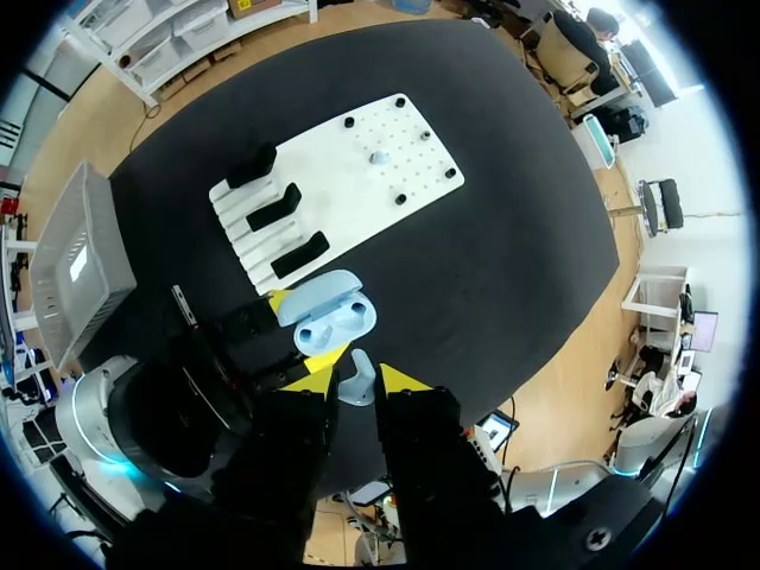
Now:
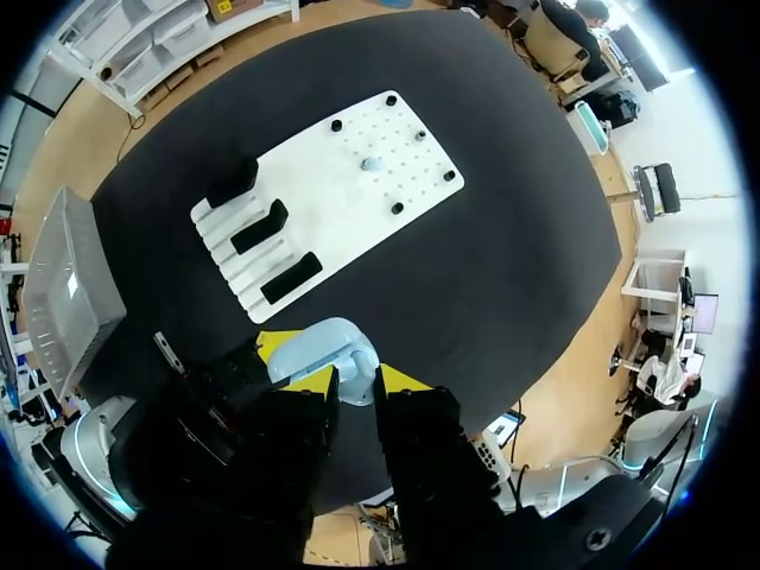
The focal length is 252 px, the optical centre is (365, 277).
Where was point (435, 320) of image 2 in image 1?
[432, 306]
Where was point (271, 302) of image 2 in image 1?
[279, 277]
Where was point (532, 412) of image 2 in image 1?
[526, 418]
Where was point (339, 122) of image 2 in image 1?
[351, 120]
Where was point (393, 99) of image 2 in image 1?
[402, 101]
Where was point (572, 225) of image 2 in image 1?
[570, 228]
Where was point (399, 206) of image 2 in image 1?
[402, 197]
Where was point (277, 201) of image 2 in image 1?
[292, 184]
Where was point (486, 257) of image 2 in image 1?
[483, 251]
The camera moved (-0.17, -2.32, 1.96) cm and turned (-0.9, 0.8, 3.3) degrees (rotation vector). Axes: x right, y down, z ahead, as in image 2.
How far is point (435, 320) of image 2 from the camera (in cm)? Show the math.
Same point in image 1: (432, 306)
Lens distortion: small
With the camera's turn undone = (432, 306) rotated by (0.9, -0.8, -3.3) degrees = (430, 298)
Disparity in y = 298 - 320 = -22 px
Pixels from centre = 298 - 277 = 21 px
Depth = (focal length * move down - pixels from centre * move ahead) / disparity = (252 * (-2.32) - 21 * 1.96) / (-22) = (-584.64 - 41.16) / (-22) = -625.8 / (-22) = 28.4 cm
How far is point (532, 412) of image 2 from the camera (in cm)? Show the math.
Same point in image 1: (526, 418)
Lens distortion: too large to triangulate
Depth: about 121.6 cm
